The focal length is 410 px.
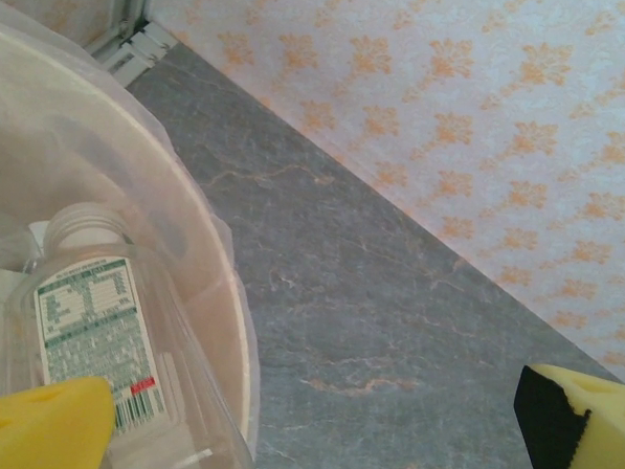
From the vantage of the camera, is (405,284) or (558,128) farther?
(405,284)

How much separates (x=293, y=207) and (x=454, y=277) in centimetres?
30.1

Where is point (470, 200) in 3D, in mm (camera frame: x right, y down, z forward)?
(233, -50, 610)

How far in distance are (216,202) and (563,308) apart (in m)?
0.61

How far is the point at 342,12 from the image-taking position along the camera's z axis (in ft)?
1.54

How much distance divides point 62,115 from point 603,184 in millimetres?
579

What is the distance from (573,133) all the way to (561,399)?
0.50 metres

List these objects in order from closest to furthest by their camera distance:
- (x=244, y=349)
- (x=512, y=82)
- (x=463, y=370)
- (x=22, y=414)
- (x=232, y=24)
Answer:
1. (x=22, y=414)
2. (x=244, y=349)
3. (x=512, y=82)
4. (x=232, y=24)
5. (x=463, y=370)

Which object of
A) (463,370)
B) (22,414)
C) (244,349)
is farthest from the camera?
(463,370)

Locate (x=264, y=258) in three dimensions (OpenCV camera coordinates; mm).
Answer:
(-60, 29, 512)

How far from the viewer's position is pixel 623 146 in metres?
0.47

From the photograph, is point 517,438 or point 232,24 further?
point 517,438

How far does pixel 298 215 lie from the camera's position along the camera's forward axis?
1.840 feet

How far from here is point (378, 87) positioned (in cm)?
52.4

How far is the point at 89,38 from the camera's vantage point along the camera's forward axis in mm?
522

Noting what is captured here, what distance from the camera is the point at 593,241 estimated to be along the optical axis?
58.4 cm

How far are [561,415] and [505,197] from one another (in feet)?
1.84

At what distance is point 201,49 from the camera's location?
0.57m

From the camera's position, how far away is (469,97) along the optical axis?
1.609 feet

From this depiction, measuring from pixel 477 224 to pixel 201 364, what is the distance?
0.57 metres

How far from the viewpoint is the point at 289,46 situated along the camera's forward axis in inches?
20.76

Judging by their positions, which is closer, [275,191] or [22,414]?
[22,414]

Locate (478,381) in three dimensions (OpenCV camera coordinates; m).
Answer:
(0.251, 0.222, 0.621)
